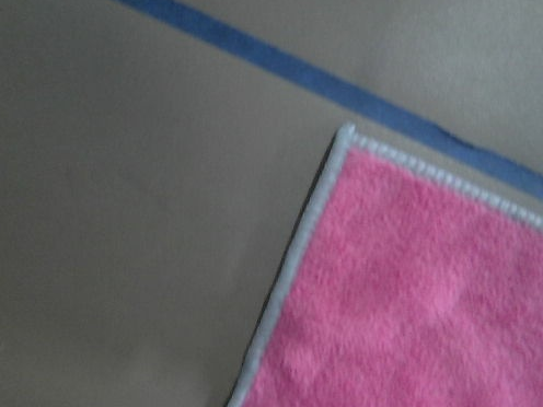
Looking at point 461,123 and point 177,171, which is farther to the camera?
point 461,123

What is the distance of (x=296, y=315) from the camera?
0.647 ft

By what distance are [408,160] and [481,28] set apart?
0.221ft

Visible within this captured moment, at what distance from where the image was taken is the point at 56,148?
0.190 metres

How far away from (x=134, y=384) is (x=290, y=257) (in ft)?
0.250

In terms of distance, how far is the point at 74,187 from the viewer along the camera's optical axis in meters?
0.190

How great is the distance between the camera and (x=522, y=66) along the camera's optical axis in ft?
0.739

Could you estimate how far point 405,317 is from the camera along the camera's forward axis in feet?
0.666

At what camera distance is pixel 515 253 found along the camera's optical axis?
0.215 metres

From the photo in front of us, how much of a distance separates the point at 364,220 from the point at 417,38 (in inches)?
3.17

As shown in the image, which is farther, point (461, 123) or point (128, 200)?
point (461, 123)

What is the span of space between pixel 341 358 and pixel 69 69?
0.499 feet

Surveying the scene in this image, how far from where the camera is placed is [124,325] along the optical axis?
18.9 cm

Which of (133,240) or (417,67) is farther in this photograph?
(417,67)

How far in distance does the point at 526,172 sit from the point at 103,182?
0.175 metres

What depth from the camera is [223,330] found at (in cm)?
19.4

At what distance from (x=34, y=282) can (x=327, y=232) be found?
11.2cm

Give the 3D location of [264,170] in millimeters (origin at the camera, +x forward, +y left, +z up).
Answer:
(202, 3, 13)

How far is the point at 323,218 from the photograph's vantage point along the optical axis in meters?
0.203

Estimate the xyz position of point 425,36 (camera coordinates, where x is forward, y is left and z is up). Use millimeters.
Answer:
(219, -65, 70)

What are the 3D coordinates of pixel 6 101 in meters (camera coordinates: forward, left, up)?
(0.188, 0.098, 0.038)
